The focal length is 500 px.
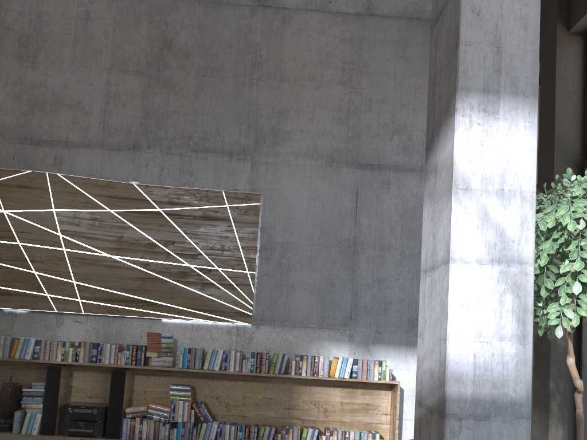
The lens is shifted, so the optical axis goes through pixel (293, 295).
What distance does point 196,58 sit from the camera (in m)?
5.93

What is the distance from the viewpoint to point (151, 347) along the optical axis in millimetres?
5395

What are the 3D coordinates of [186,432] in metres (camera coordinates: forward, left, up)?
(5.29, 1.13, -1.44)

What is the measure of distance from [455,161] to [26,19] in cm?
584

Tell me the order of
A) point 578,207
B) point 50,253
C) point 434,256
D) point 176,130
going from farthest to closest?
point 176,130
point 50,253
point 434,256
point 578,207

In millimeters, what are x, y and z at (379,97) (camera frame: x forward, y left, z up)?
(5980, -1026, 2364)

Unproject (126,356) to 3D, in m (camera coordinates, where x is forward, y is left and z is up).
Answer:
(5.35, 1.77, -0.65)

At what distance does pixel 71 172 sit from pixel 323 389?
381cm

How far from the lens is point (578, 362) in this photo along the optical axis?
14.9ft

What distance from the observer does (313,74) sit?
5.97 m

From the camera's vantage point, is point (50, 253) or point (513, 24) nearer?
point (513, 24)

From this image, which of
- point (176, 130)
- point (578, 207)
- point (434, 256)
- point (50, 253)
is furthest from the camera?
point (176, 130)

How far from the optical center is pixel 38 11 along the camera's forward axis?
5911 mm

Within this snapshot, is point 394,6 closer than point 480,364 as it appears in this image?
No

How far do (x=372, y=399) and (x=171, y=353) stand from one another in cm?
229

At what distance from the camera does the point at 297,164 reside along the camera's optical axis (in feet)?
19.3

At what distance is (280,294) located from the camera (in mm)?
5748

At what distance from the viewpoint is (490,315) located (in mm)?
2362

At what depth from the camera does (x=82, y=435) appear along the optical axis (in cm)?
525

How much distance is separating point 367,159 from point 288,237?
131cm

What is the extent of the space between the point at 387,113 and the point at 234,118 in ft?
5.92

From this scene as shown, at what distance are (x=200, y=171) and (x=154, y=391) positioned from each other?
2.57m

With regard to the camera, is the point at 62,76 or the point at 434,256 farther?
the point at 62,76
